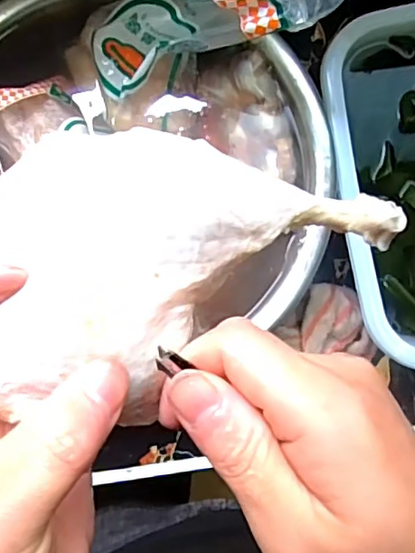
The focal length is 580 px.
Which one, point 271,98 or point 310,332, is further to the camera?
point 310,332

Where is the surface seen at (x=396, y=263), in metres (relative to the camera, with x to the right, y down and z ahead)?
(0.171, -0.012, 0.531)

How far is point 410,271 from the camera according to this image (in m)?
0.53

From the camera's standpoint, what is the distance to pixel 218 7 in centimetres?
41.2

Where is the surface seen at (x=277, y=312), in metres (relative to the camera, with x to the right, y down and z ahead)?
(0.058, 0.030, 0.485)

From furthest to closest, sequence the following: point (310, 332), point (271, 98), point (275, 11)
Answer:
point (310, 332), point (271, 98), point (275, 11)

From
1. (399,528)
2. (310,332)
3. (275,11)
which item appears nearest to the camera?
(399,528)

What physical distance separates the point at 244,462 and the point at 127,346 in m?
0.05

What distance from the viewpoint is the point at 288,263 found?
0.49 meters

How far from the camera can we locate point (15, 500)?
6.41 inches

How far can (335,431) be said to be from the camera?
0.17m

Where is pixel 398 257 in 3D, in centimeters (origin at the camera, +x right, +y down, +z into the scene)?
(17.3, -1.7, 53.1)

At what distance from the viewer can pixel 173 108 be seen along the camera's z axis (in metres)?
0.49

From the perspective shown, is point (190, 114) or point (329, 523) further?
point (190, 114)

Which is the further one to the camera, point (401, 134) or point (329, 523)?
point (401, 134)

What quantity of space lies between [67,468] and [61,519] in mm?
53

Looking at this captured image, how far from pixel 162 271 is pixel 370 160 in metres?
0.38

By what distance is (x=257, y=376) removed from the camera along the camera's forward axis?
18.3cm

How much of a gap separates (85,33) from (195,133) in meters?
0.12

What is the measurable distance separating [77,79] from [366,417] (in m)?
0.41

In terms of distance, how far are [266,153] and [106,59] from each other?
15.6 centimetres

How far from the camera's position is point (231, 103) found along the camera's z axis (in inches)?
19.77

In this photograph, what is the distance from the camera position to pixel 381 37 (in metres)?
0.51
